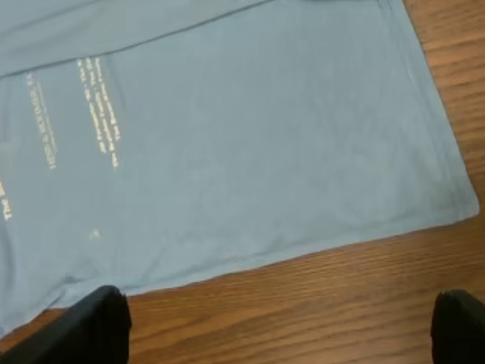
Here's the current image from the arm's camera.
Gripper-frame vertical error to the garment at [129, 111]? 81 mm down
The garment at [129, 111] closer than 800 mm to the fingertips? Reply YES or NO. YES
